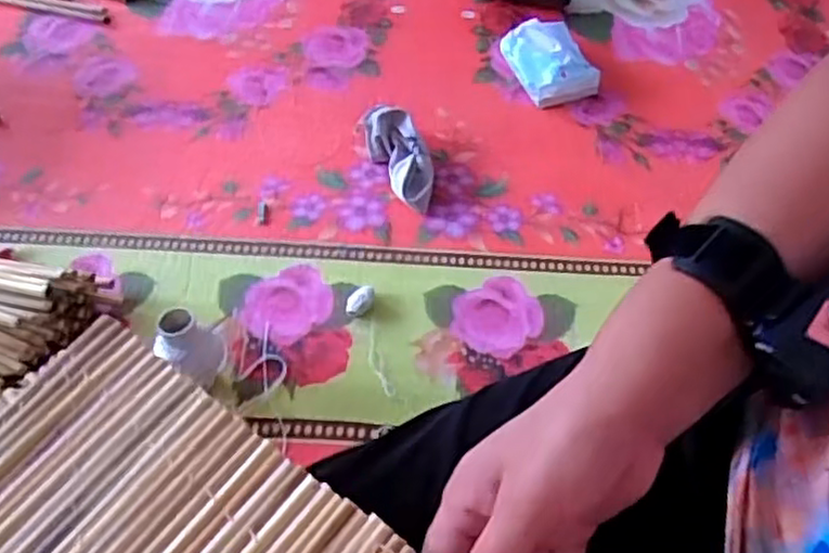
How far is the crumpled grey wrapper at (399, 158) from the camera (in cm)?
93.1
